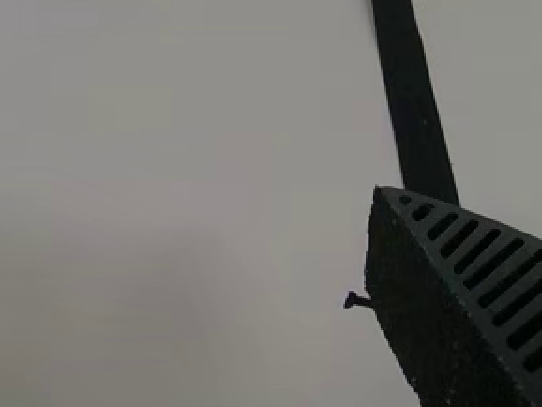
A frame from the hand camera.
[request] Looking at this photo, what's the depth of the black strip seen at (396, 32)? Roughly is fine.
[reply] 43 cm from the camera.
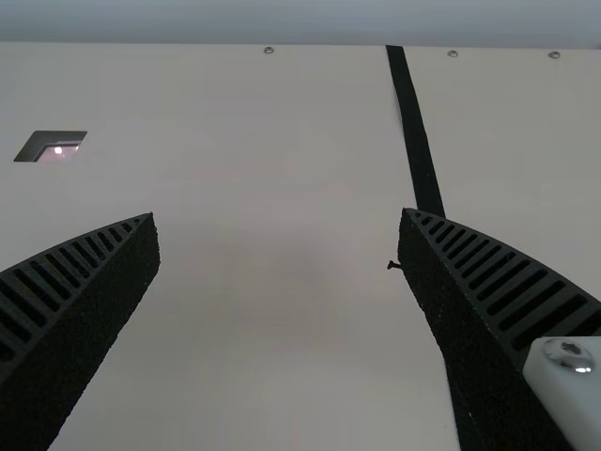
[request] Looking at this photo, what's the depth of the black strip seen at (413, 127)? Roughly is fine.
[reply] 42 cm from the camera.
